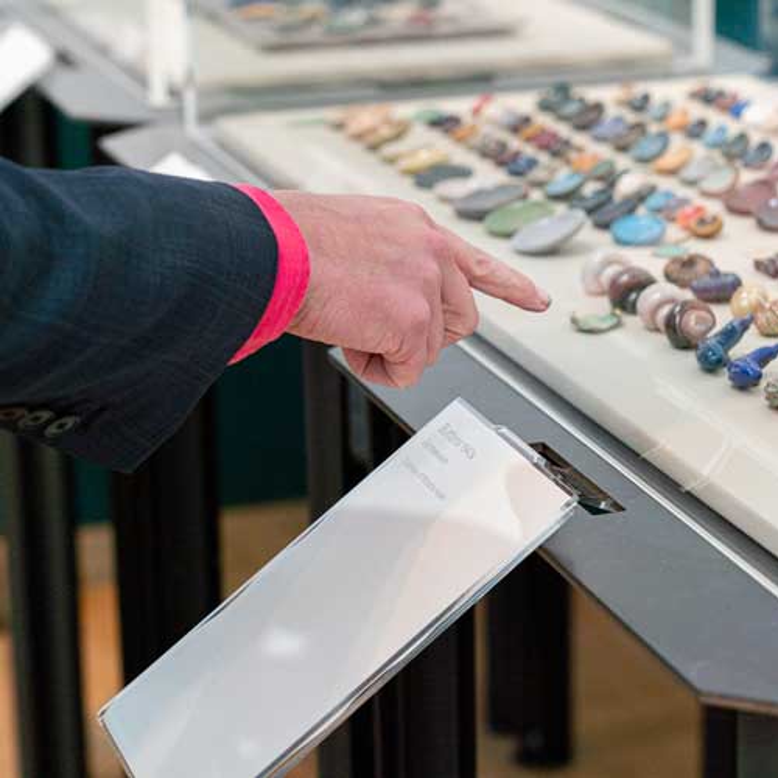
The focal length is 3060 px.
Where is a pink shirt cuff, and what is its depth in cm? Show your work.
Pixel: (283, 274)
Edge pixels: (271, 341), (282, 206)
Size in pixels = √((282 − 271)² + (341 − 206)²) = 135 px
Physical size ≈ 7.5 cm
Distance from the camera = focal length × physical size ÷ size in pixels = 3060 × 7.5 ÷ 135 = 170.0 cm
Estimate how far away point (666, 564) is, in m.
1.689
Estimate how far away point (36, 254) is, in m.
1.601
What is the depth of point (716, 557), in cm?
169.7
